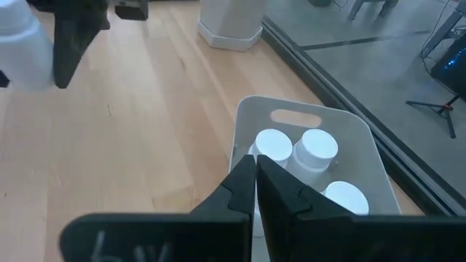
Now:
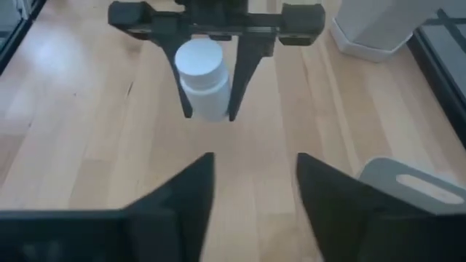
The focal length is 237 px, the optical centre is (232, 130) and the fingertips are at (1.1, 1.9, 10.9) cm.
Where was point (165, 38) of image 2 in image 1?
out of view
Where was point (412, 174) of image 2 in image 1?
[283, 107]
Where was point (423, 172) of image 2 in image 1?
[292, 101]
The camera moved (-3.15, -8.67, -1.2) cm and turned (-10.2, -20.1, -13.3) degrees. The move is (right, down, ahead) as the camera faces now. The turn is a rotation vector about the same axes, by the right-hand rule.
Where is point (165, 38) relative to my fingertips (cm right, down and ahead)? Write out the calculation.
In image 1: out of view, so can't triangulate
Estimated depth ≈ 20.3 cm
Right of the camera = (x - centre x) * depth / focal length = (165 - 232) * 20.3 / 237 = -5.7 cm
Down from the camera = (y - centre y) * depth / focal length = (38 - 130) * 20.3 / 237 = -7.9 cm
From the fingertips = (right, down, depth) - fingertips = (-5.7, -7.9, 20.3) - (1.1, 1.9, 10.9) = (-6.8, -9.8, 9.4) cm
Between the fingers? no
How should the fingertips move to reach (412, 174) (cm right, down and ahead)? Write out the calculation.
In image 1: (283, 107)
Lens distortion: small
Corrected for the turn = (283, 107) rotated by (10.2, 20.1, 13.3) degrees = (395, 82)
Shift in y = 82 - 174 = -92 px
Pixels from centre = 82 - 130 = -48 px
Depth = (focal length * move down - pixels from centre * move ahead) / shift = (237 * (-8.67) - (-48) * (-1.2)) / (-92) = (-2054.79 - 57.6) / (-92) = -2112.39 / (-92) = 23.0 cm
Right of the camera ≈ 17.8 cm
Down from the camera ≈ 4.3 cm
From the fingertips = (right, down, depth) - fingertips = (17.8, 4.3, 23.0) - (1.1, 1.9, 10.9) = (16.7, 2.4, 12.1) cm
Between the fingers? no
